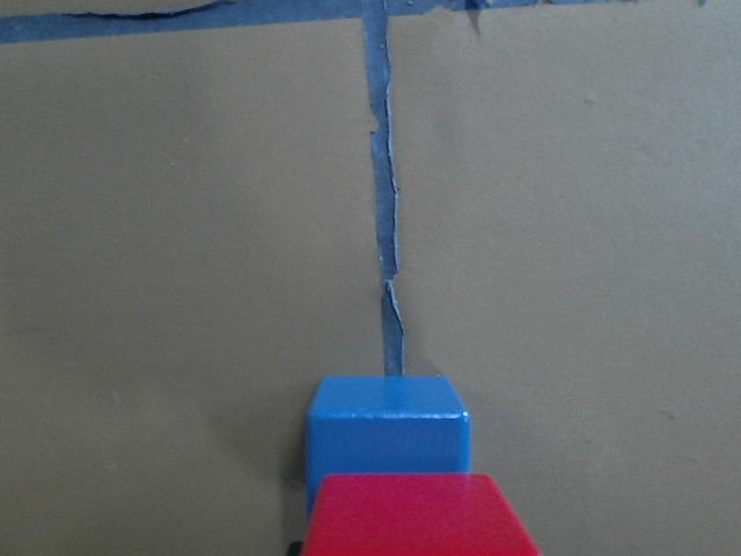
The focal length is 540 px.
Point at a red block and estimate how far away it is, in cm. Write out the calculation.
Location: (452, 514)
Opposite edges: (313, 514), (515, 514)
Span in pixels = 515 - 313 = 202 px
Physical span ~ 4.9 cm
Depth = focal length * physical span / span in pixels = 540 * 4.9 / 202 = 13.1 cm
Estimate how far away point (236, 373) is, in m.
0.21
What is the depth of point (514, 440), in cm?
21.3
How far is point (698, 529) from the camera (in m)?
0.22
